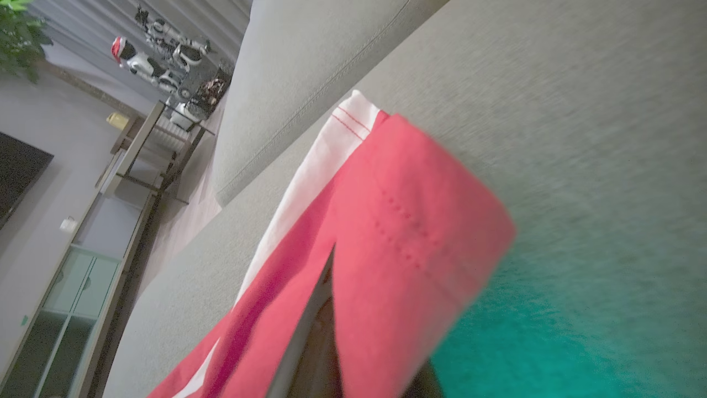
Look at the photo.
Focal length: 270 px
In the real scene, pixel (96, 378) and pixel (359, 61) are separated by 2.41m, point to point.
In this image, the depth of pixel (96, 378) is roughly 1.65m.
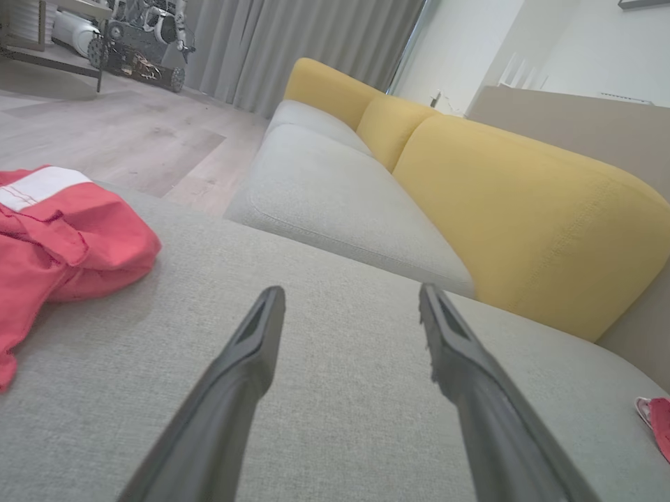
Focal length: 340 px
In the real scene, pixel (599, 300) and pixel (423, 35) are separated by 3.04m, point to point.
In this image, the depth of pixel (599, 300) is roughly 0.71m.
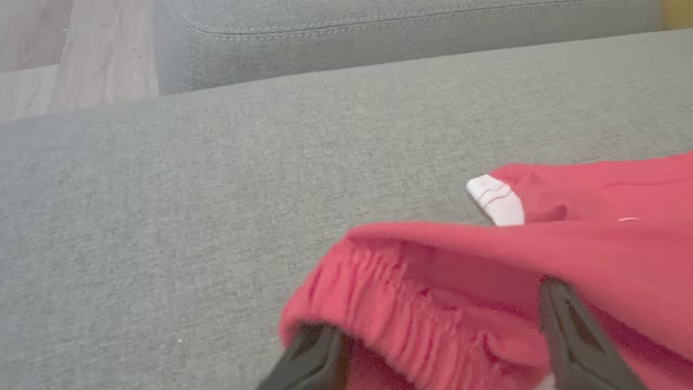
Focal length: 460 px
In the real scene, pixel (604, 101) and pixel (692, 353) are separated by 0.21m, point to point.
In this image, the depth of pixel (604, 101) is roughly 0.27m.
